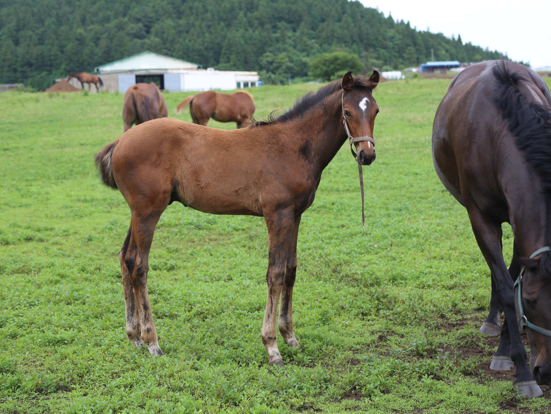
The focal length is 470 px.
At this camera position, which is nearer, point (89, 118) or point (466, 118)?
point (466, 118)

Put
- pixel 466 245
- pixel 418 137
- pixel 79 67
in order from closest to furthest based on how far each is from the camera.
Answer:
pixel 466 245 → pixel 418 137 → pixel 79 67

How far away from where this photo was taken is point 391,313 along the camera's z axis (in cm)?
546

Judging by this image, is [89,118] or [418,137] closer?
[418,137]

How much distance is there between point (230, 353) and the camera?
4.47 metres

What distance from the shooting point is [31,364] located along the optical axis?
4.27 m

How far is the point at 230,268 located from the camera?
22.8 feet

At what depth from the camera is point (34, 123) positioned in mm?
20648

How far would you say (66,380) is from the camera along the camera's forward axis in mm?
3943

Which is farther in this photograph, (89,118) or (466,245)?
(89,118)

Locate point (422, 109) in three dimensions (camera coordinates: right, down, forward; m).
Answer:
(7.00, -4.64, 22.31)

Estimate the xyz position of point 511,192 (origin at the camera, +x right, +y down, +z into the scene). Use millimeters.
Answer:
(1859, -116, 3687)

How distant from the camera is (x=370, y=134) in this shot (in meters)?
4.14

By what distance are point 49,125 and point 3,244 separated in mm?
13788

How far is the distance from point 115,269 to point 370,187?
6.91 m

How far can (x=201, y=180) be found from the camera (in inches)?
178

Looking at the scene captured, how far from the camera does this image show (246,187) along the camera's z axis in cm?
451

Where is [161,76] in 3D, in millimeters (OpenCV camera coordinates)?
(-12176, -13868, 49932)

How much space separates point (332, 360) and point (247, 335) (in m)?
0.94

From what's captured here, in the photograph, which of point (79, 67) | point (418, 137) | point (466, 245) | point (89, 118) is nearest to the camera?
point (466, 245)

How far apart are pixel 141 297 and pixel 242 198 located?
1.40 m

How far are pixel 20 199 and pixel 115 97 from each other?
61.5 ft

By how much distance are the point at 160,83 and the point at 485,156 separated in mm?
50112
